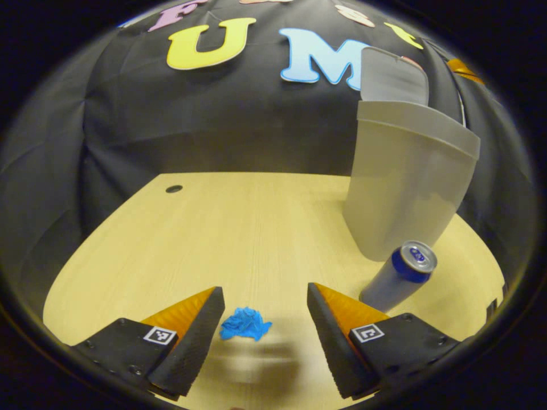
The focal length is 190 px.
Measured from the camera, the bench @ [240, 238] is 34 centimetres away.
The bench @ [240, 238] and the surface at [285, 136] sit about 43 centimetres from each other.
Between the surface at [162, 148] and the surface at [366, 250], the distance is 75 centimetres.
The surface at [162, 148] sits 58 centimetres from the camera.
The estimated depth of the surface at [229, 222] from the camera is 38 centimetres.
